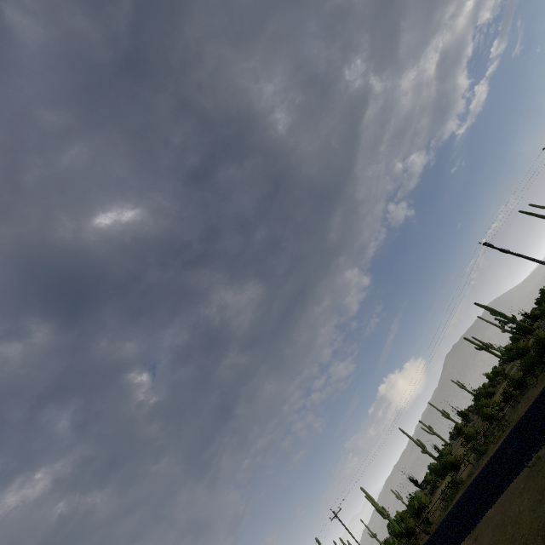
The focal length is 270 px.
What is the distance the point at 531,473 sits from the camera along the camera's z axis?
12.8 metres

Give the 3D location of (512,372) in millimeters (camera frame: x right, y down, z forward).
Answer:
(34500, 14401, 39219)

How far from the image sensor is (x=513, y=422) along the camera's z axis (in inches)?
848

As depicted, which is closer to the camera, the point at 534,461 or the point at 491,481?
the point at 534,461

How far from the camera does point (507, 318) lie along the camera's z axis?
4384cm

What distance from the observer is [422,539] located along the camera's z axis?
27.8 metres

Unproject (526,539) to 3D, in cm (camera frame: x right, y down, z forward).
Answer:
(943, 990, 1011)

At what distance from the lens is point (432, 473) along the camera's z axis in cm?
5581

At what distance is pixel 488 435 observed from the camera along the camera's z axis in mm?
25766

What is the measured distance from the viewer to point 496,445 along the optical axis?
22.2 metres

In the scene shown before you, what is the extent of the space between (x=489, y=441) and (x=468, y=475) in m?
3.76

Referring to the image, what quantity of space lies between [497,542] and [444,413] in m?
75.5

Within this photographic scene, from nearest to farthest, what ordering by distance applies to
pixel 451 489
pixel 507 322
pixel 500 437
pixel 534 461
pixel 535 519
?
pixel 535 519, pixel 534 461, pixel 500 437, pixel 451 489, pixel 507 322

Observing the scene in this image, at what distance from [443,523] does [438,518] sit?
4.77m

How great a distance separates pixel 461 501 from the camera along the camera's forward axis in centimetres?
2203

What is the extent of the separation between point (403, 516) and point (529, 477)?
53.5 meters

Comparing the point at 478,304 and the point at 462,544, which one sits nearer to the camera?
the point at 462,544

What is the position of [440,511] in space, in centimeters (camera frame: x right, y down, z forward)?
(1658, 2354, 2686)

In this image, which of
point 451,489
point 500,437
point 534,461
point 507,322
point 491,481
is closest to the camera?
point 534,461

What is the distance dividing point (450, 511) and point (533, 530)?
1841 centimetres

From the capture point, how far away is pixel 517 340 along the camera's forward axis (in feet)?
181

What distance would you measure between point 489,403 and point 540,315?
56.1 feet

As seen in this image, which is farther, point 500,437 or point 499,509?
point 500,437
